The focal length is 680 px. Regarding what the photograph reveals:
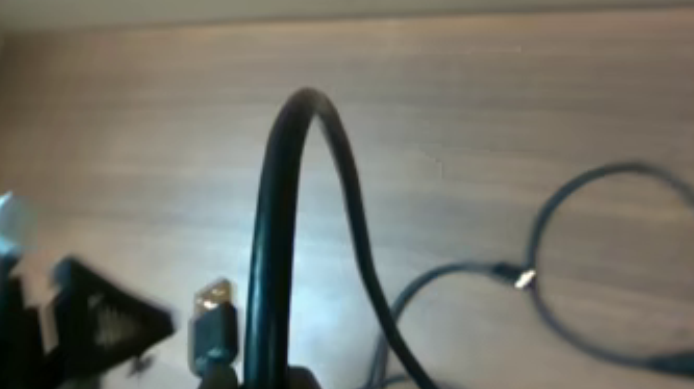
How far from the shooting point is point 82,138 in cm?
81.1

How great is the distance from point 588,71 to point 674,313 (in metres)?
0.20

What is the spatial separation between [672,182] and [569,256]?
8.9cm

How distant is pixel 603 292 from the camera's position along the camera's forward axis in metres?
0.51

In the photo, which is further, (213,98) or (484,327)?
(213,98)

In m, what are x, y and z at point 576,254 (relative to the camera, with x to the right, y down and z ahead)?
(0.166, 0.043, 0.523)

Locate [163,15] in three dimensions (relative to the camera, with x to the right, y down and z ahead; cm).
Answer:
(-22.7, -22.2, 80.4)

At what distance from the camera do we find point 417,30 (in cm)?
65.6

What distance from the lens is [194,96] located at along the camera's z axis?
0.75 m

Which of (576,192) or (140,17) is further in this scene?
(140,17)

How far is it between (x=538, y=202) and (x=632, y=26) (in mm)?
166

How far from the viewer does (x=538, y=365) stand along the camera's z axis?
50.6cm

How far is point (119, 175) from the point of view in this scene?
0.76 metres

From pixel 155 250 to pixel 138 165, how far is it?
0.11 metres

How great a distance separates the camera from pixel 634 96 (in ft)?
1.79

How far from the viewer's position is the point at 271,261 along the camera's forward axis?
0.326ft

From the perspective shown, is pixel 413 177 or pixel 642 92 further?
pixel 413 177

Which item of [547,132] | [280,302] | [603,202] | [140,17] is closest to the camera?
[280,302]

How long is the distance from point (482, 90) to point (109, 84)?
18.74 inches

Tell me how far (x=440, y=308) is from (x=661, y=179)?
0.19 meters

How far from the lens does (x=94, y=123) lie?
2.655 feet

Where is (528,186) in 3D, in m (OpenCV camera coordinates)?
(0.141, -0.008, 0.556)

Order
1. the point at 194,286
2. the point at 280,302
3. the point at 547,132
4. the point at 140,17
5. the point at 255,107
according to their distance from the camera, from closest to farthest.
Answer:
the point at 280,302 → the point at 547,132 → the point at 194,286 → the point at 255,107 → the point at 140,17
